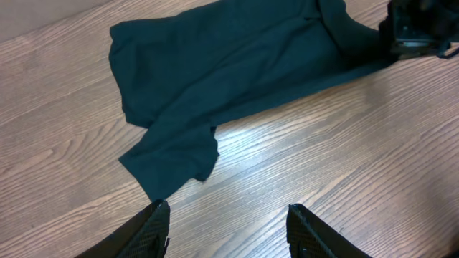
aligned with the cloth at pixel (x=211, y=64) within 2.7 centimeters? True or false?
false

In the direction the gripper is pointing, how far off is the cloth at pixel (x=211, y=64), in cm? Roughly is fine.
41 centimeters along the approach axis.

